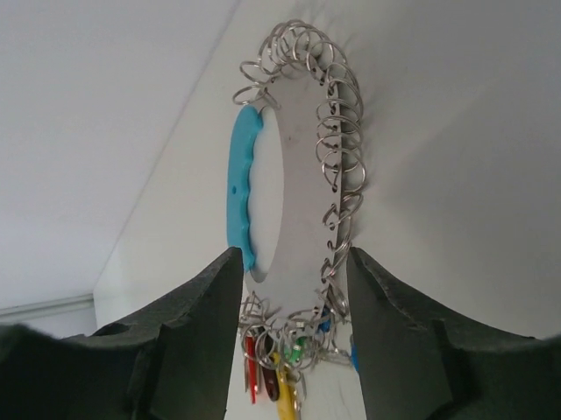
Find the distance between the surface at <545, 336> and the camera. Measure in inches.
4.6 inches.

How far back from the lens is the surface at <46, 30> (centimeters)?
Roughly 24.3 centimeters.

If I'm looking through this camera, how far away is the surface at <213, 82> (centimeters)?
30.7 centimeters from the camera.

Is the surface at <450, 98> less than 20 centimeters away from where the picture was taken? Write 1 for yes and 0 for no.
1

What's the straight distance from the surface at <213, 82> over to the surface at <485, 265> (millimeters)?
Just about 249 millimeters.

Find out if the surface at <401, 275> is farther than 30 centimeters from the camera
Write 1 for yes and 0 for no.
0

